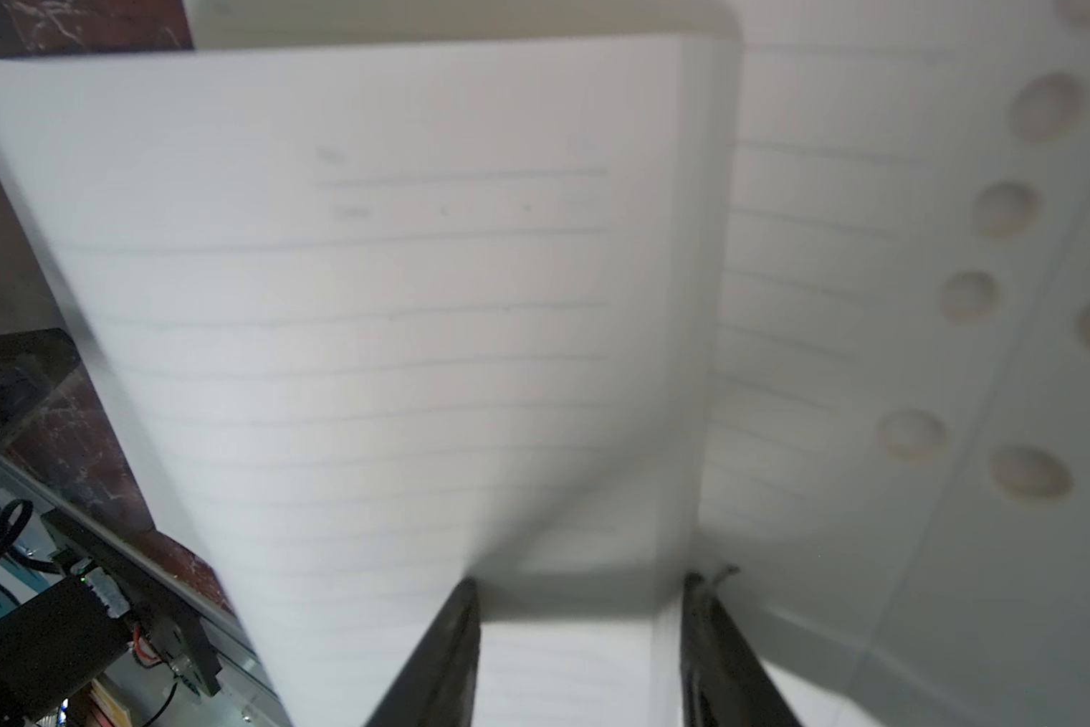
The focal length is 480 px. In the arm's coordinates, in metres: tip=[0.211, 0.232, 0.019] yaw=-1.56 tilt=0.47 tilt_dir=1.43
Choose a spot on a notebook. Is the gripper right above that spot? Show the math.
Notebook: at (1030, 492)
Where the gripper would land: (594, 575)
Gap right in the picture ≈ 0.058 m
Gap up in the picture ≈ 0.042 m
Picture right, in the arm's axes = (cos(yaw), sin(yaw)) = (cos(-1.56), sin(-1.56)) = (0.011, -1.000)
Picture up, in the arm's axes = (-sin(yaw), cos(yaw)) = (1.000, 0.011)
Move = gap right × picture right + gap up × picture up = 0.058 × (0.011, -1.000) + 0.042 × (1.000, 0.011) = (0.043, -0.058) m
New position = tip + move = (0.211, 0.232) + (0.043, -0.058) = (0.254, 0.174) m
Distance to move = √(0.043² + (-0.058)²) = 0.072 m
Lined up (within 0.02 m)? 0.072 ≥ 0.02, so no
